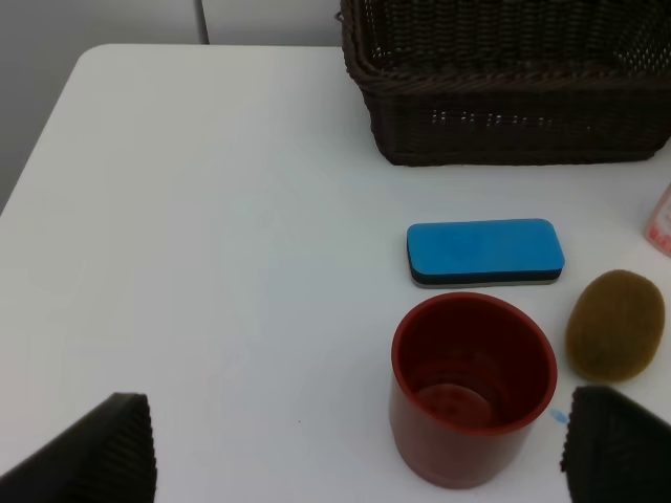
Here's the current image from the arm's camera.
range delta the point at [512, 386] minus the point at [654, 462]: 0.288 m
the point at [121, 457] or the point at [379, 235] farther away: the point at [379, 235]
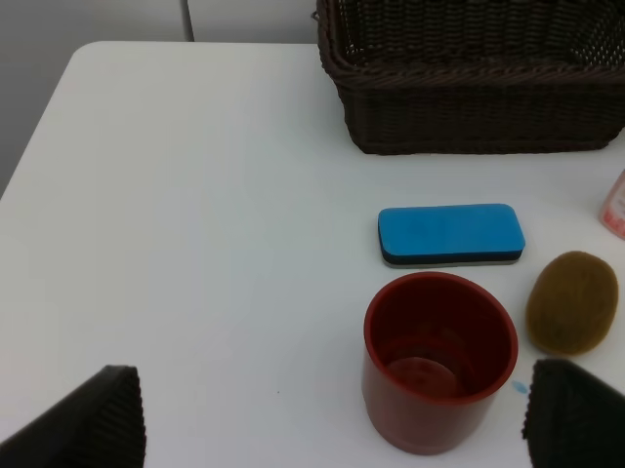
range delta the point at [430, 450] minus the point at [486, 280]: -0.103 m
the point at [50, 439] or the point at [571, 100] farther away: the point at [571, 100]
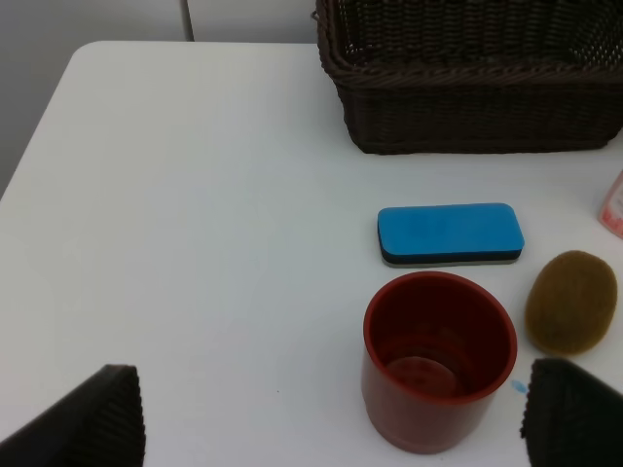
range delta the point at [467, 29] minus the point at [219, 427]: 0.253 m
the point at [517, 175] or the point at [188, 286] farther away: the point at [517, 175]
